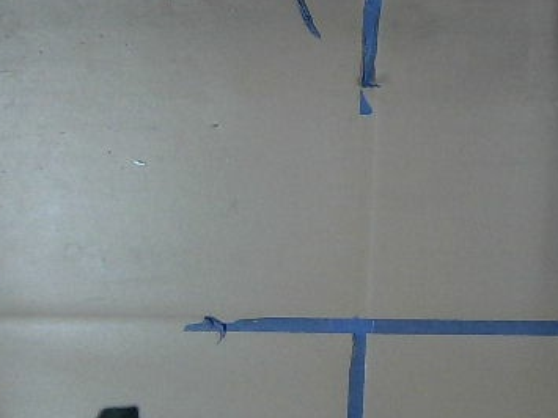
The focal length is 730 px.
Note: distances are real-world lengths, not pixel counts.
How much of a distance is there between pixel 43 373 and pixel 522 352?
316mm

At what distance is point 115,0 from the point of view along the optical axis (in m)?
0.430

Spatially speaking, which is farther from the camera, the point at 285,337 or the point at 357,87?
the point at 285,337

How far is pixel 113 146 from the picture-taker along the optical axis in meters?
0.454

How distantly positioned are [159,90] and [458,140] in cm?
18.6

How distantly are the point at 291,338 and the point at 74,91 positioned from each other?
0.209 metres

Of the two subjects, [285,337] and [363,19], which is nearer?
[363,19]

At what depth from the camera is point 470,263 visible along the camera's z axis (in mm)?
469

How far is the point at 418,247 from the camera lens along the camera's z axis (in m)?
0.467

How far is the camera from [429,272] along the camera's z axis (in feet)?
1.547

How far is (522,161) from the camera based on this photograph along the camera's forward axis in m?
0.450

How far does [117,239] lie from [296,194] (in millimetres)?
117

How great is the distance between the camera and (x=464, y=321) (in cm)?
48.0

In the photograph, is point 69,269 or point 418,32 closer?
point 418,32

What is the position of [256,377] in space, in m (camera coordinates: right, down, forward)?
(-0.014, 0.111, 0.494)

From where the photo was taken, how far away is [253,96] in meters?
0.443

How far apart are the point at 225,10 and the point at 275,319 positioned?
20.0 centimetres

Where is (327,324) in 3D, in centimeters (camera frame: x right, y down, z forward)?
(3.2, 7.5, 48.2)

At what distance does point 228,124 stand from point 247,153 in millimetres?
21

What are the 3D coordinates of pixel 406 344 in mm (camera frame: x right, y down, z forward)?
(84, 89, 485)

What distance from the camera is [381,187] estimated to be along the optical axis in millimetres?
457
